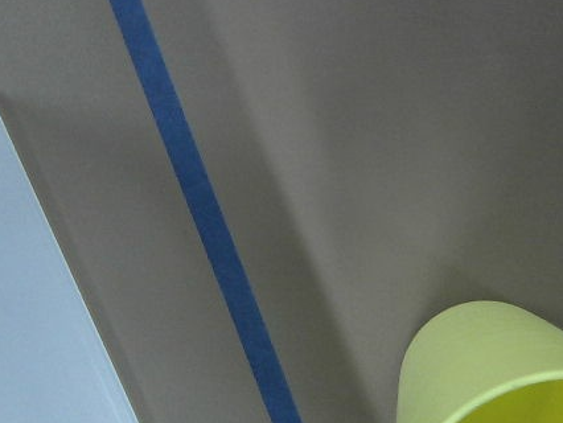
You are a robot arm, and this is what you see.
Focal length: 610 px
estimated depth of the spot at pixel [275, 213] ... 8in
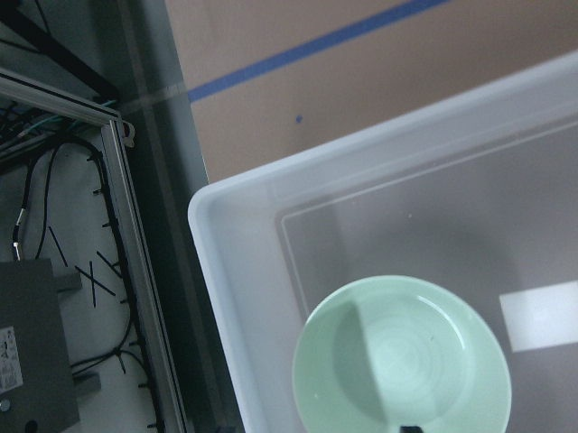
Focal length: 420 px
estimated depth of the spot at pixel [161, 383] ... 45in
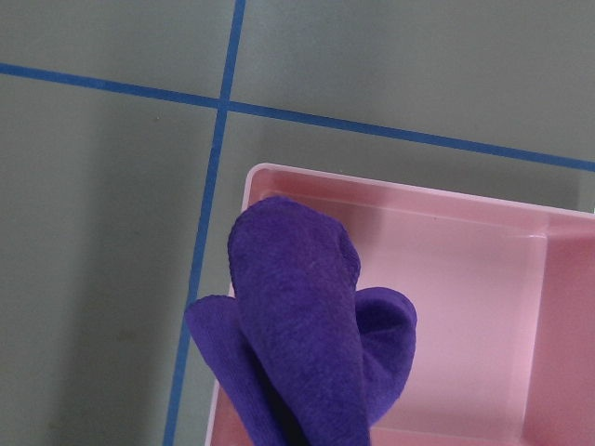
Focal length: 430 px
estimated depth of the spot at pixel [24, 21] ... 17in
